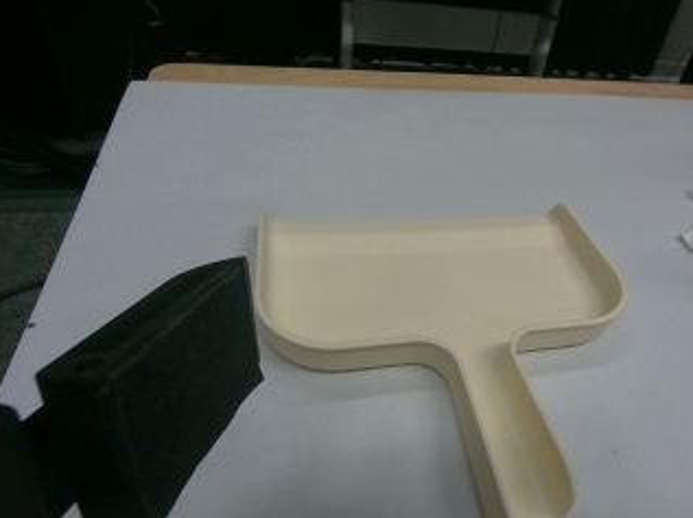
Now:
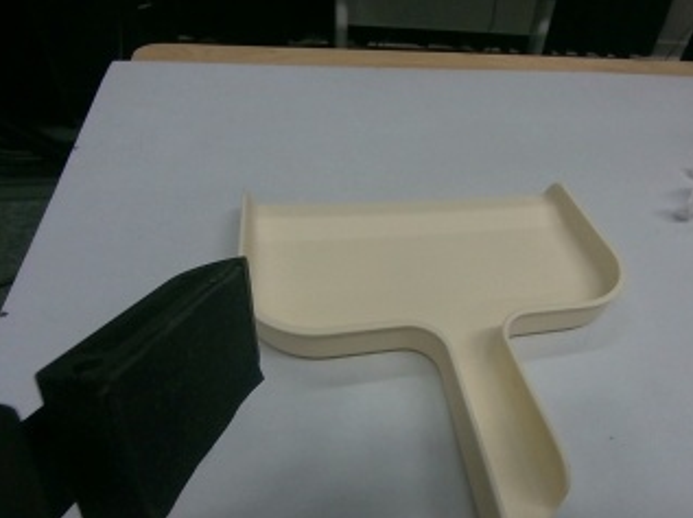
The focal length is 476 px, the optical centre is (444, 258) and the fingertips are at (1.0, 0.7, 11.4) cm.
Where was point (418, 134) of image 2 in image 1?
[426, 154]
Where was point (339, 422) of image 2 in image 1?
[351, 434]
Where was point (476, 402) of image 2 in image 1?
[484, 414]
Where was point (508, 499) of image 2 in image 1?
[516, 507]
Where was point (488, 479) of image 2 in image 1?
[497, 489]
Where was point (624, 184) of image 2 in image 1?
[625, 206]
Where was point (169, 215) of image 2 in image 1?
[188, 231]
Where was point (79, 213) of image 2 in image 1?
[101, 228]
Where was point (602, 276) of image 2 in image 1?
[605, 295]
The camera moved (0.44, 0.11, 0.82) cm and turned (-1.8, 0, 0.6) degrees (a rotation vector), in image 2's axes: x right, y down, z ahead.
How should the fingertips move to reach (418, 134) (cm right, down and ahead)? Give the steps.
Same point in image 1: (426, 154)
Lens distortion: small
With the camera's turn undone = (426, 154) rotated by (1.8, 0, -0.6) degrees = (425, 138)
Disparity in x = 425 - 418 = 7 px, too small to triangulate
Estimated depth: about 33.2 cm
Right of the camera = (x - centre x) * depth / focal length = (418 - 444) * 33.2 / 476 = -1.8 cm
Down from the camera = (y - centre y) * depth / focal length = (134 - 258) * 33.2 / 476 = -8.6 cm
From the fingertips = (right, down, depth) - fingertips = (-1.8, -8.6, 33.2) - (1.0, 0.7, 11.4) = (-2.8, -9.3, 21.8) cm
Between the fingers? no
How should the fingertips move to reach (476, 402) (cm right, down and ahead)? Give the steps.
Same point in image 1: (484, 414)
Lens distortion: small
With the camera's turn undone = (484, 414) rotated by (1.8, 0, -0.6) degrees = (485, 397)
Disparity in x = 485 - 476 = 9 px, too small to triangulate
Estimated depth: about 18.1 cm
Right of the camera = (x - centre x) * depth / focal length = (476 - 444) * 18.1 / 476 = 1.2 cm
Down from the camera = (y - centre y) * depth / focal length = (402 - 258) * 18.1 / 476 = 5.5 cm
From the fingertips = (right, down, depth) - fingertips = (1.2, 5.5, 18.1) - (1.0, 0.7, 11.4) = (0.2, 4.8, 6.7) cm
Between the fingers? no
